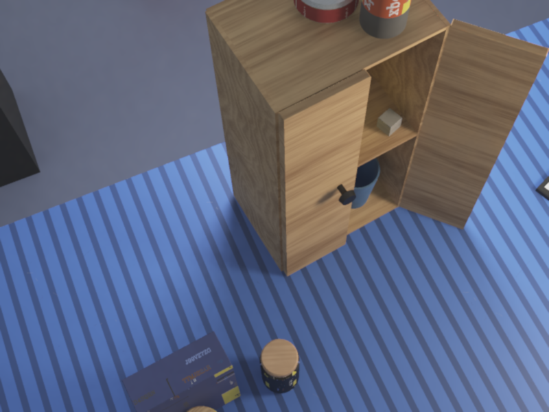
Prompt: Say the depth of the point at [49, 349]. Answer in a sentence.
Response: The distance between the lens and the point at [49, 349] is 1.35 metres.

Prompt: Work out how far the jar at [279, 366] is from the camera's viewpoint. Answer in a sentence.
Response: From the lens, the jar at [279, 366] is about 1.21 metres away.

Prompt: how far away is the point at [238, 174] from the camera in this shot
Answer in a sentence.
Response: The point at [238, 174] is at a depth of 1.33 metres.

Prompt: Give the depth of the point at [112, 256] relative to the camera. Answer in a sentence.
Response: Judging by eye, the point at [112, 256] is 1.42 metres from the camera.

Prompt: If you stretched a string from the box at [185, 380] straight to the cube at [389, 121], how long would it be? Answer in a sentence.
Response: The cube at [389, 121] lies at a distance from the box at [185, 380] of about 0.49 metres.

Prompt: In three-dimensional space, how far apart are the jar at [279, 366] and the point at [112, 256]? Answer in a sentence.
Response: The distance of the jar at [279, 366] from the point at [112, 256] is about 0.41 metres.

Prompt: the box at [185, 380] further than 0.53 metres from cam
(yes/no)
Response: Yes

